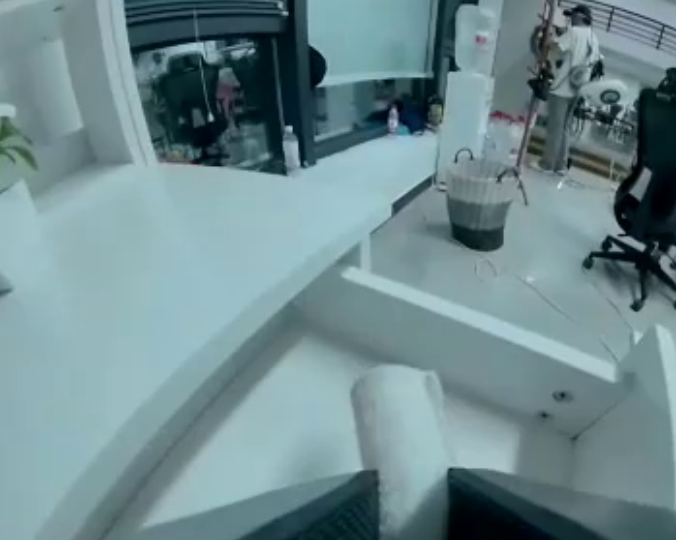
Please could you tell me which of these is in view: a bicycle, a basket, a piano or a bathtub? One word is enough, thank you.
Basket
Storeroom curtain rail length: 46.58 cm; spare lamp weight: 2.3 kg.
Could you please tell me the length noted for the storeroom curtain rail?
The storeroom curtain rail is noted as 46.58 cm long.
Say which is more distant from the camera: the drawer at (268, 424) or point (330, 459).
The drawer at (268, 424).
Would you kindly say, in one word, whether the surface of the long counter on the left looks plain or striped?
Plain
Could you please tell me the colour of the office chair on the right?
Black
